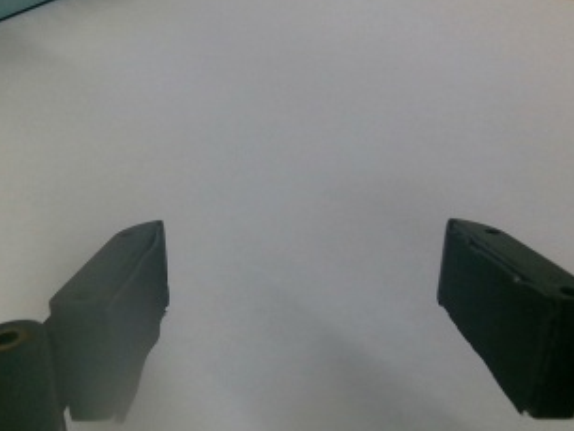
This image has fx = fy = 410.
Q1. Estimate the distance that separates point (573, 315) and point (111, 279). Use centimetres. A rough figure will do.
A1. 8 cm.

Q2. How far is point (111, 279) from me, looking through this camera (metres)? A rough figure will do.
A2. 0.07 m.

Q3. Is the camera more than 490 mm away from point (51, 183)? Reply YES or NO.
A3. NO.

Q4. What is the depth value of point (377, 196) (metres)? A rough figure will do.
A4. 0.19 m.

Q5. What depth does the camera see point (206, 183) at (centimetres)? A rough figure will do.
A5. 20 cm.

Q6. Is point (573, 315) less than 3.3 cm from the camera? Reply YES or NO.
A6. NO.

